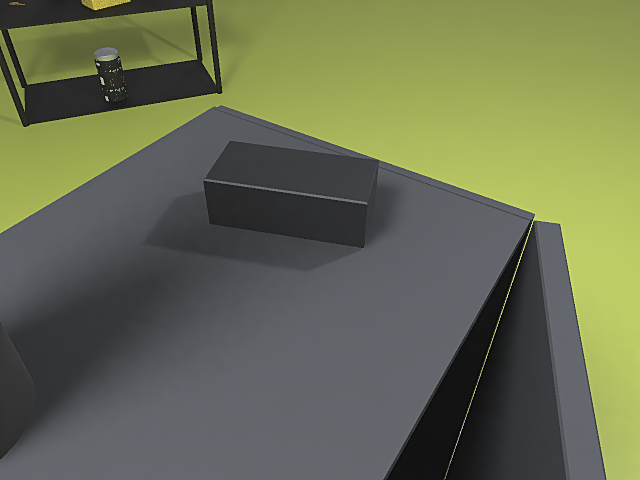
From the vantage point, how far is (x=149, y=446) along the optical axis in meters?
0.202

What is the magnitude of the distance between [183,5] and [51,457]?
1.419 m

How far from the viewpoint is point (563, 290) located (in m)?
0.264

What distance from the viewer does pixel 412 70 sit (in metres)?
1.733

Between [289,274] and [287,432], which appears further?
[289,274]

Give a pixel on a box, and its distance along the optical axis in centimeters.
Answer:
(292,193), 27.2 centimeters

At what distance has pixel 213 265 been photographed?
0.900 feet

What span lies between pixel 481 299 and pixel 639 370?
2.587 ft

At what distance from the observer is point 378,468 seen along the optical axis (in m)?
0.197

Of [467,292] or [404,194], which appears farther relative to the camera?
[404,194]

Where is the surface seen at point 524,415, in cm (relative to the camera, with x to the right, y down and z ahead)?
(9.8, 8.4, 26.5)

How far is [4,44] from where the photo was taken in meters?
1.845

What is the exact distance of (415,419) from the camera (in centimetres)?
21.2

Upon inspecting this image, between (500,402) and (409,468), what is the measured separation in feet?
0.615

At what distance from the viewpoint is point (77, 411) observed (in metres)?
0.213

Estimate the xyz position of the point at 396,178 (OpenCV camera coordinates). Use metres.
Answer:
(0.046, -0.037, 0.333)

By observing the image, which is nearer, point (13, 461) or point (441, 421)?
point (13, 461)

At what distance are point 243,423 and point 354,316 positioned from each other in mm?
70
